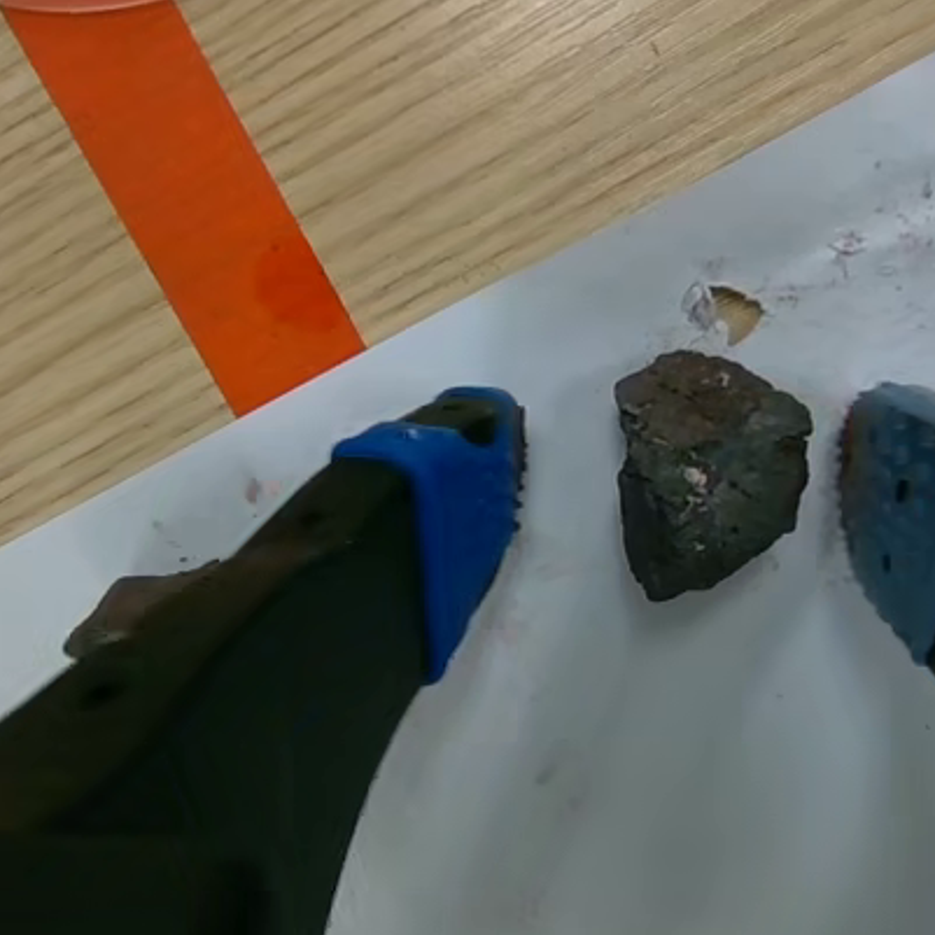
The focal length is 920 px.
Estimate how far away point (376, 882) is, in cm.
13.1
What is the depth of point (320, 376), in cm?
12.1
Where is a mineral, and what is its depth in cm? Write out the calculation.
Pixel: (712, 469)
Edges: (710, 356), (721, 579)
Span in pixels = √((721 − 710)² + (579 − 356)²) = 223 px
Actual span ≈ 2.7 cm
Distance from the camera = focal length × actual span / span in pixels = 920 × 2.7 / 223 = 11.1 cm
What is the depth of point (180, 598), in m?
0.09
